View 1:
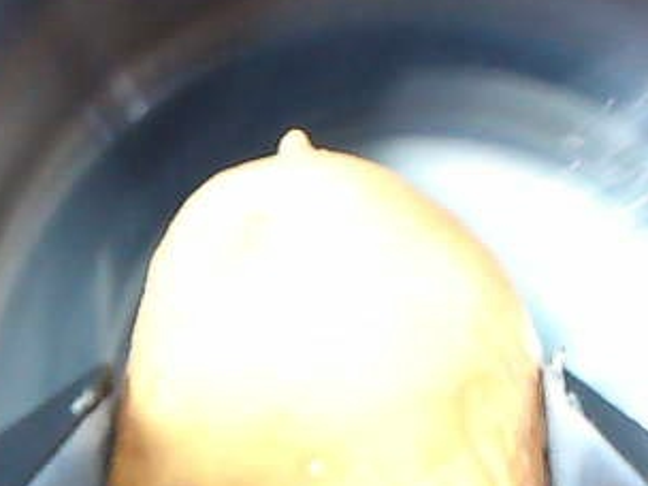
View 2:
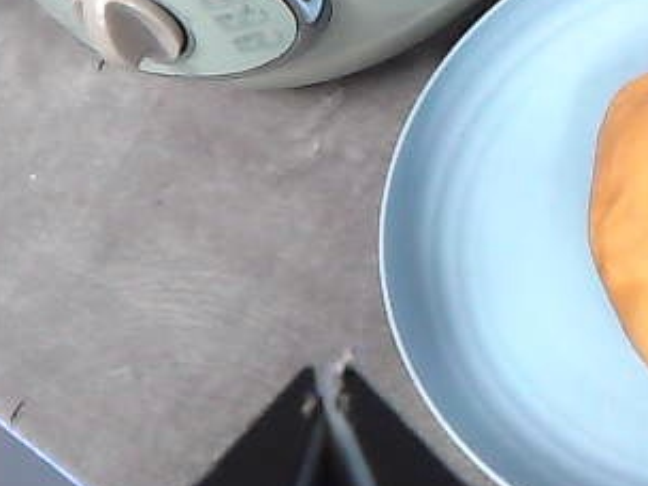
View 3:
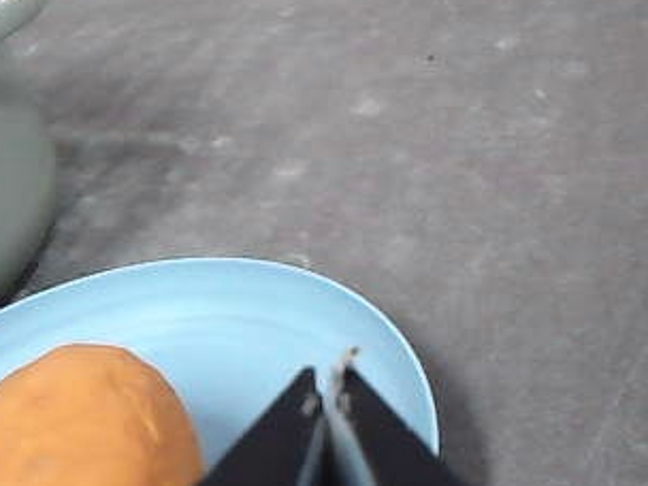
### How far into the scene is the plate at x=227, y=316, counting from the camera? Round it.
35 cm, roughly.

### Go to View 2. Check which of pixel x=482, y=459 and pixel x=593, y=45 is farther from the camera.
It would be pixel x=593, y=45.

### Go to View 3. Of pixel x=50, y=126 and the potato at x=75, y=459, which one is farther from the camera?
My answer is pixel x=50, y=126.

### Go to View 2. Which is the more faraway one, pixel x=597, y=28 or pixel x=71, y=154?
It would be pixel x=71, y=154.

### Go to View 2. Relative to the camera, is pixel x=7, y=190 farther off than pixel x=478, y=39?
Yes.

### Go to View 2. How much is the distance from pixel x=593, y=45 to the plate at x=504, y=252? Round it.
Around 8 cm, point to point.

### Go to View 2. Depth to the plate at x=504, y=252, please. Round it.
The camera is 32 cm from the plate at x=504, y=252.

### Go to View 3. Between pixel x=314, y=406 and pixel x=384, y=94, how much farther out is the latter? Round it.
By about 37 cm.

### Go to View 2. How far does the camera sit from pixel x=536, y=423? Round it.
Somewhere near 29 cm.

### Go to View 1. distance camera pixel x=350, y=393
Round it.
Approximately 11 cm.

